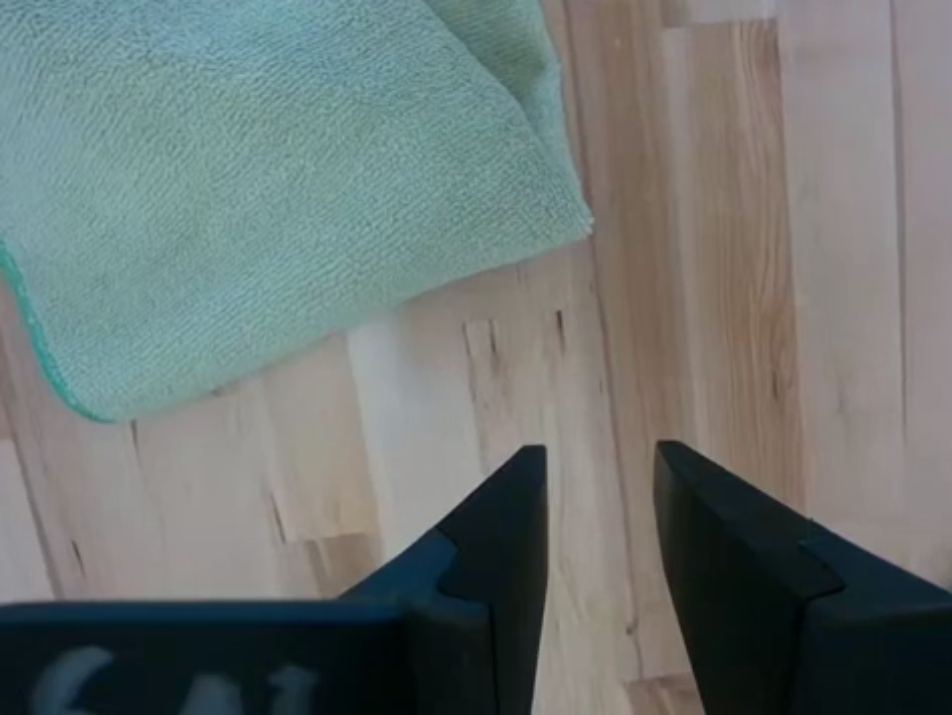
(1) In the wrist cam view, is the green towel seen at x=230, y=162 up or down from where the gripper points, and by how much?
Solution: Up by 4.4 cm
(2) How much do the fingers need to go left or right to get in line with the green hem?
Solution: Left by 20.1 cm
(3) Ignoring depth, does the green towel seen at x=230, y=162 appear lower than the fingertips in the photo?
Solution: No
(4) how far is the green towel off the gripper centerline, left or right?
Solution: Left by 11.0 cm
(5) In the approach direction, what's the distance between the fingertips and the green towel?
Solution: 12.2 cm
